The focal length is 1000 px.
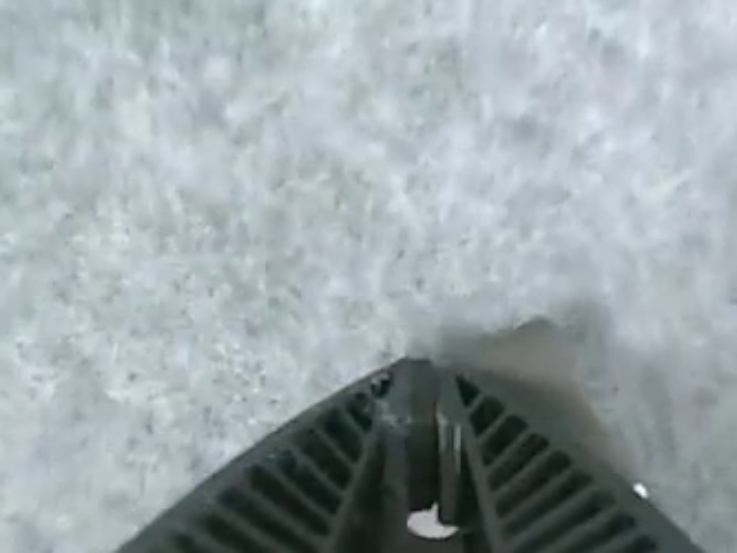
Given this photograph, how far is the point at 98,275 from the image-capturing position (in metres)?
0.134

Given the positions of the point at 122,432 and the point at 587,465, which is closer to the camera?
the point at 587,465

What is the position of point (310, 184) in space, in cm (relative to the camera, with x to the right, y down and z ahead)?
(-0.8, -1.2, 13.5)

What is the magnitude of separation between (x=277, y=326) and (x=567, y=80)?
2.06 inches

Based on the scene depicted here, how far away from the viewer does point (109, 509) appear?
5.34 inches

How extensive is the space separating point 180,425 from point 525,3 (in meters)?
0.073

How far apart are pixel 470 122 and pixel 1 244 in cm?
6.2

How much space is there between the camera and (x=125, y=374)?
0.443ft

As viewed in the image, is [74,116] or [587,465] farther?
[74,116]

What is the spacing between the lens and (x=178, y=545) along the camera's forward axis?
0.100 meters

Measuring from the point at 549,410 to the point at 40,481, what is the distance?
0.066 metres

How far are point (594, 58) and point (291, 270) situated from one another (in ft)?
0.169

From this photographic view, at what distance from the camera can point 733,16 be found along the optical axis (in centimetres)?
13.7

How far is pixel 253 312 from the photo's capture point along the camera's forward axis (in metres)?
0.136

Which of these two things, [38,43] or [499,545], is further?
[38,43]

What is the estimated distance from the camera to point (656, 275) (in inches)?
5.45

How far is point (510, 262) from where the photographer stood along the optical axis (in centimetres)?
13.7

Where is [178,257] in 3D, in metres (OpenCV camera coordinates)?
(-0.025, -0.003, 0.135)

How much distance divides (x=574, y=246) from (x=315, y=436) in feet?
0.150

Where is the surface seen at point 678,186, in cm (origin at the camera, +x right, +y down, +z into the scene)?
(4.4, -1.3, 13.8)

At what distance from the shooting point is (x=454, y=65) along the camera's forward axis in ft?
0.445
